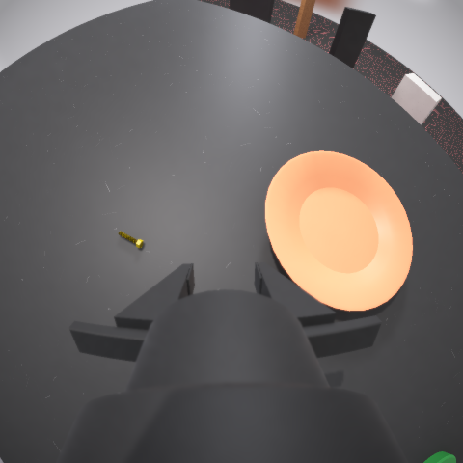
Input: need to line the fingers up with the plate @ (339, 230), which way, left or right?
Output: Right
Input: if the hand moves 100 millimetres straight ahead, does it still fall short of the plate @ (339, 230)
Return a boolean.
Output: False
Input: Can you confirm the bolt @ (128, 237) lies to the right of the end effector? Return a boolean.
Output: False
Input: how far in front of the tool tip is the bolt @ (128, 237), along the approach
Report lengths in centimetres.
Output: Approximately 4.8 centimetres
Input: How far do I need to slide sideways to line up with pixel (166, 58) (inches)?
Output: Left: 3.8 inches
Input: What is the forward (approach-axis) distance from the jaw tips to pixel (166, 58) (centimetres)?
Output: Approximately 25.0 centimetres
